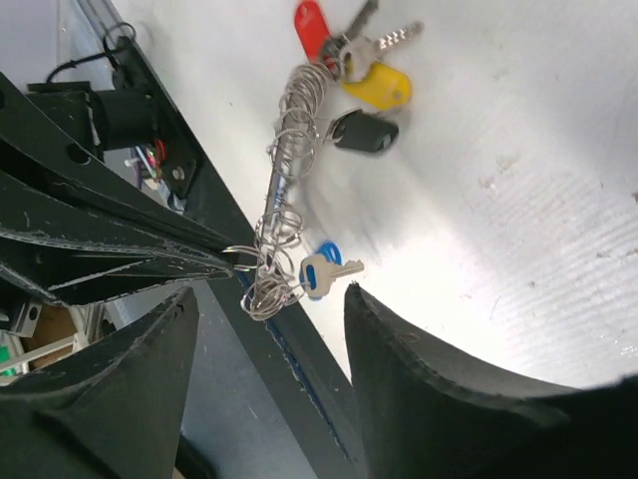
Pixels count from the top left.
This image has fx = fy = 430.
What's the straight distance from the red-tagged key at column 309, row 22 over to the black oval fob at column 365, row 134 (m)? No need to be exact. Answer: The segment joining the red-tagged key at column 309, row 22 and the black oval fob at column 365, row 134 has a length of 0.09 metres.
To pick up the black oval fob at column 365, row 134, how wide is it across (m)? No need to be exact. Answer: A grasp on the black oval fob at column 365, row 134 requires a jaw opening of about 0.02 metres.
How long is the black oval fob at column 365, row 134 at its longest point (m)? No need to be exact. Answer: Based on the photo, the length of the black oval fob at column 365, row 134 is estimated at 0.04 metres.
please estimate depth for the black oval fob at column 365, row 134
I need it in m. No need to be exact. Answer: The distance from the camera to the black oval fob at column 365, row 134 is 0.25 metres.
